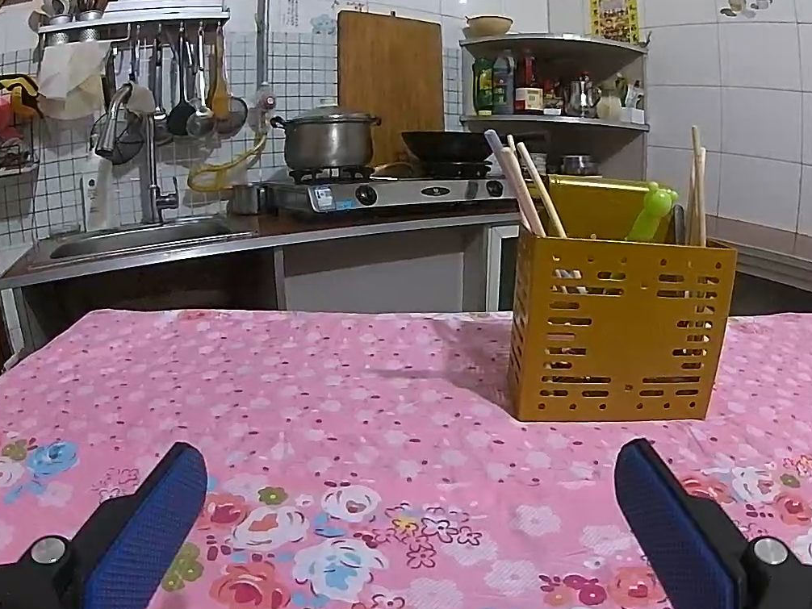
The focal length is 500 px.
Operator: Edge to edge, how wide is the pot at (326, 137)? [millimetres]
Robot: I'd say 235 mm.
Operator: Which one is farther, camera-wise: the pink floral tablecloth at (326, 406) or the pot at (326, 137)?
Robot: The pot is deeper.
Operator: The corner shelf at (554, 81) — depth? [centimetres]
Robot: The corner shelf at (554, 81) sits about 181.0 cm away.
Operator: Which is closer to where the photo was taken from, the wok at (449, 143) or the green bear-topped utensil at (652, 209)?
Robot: It looks like the green bear-topped utensil is nearer.
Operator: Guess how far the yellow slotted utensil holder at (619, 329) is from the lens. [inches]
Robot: That's 12.4 in.
